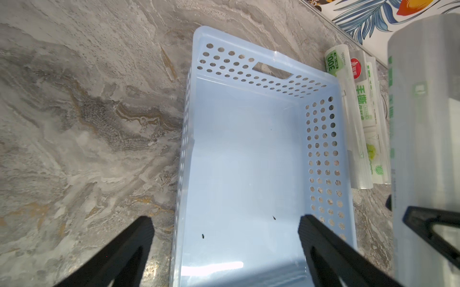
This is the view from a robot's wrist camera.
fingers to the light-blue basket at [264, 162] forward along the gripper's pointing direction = 16.6 cm.
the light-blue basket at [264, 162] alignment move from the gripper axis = Right: 6.6 cm, down: 7.8 cm.
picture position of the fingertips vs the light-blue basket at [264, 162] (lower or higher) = Lower.
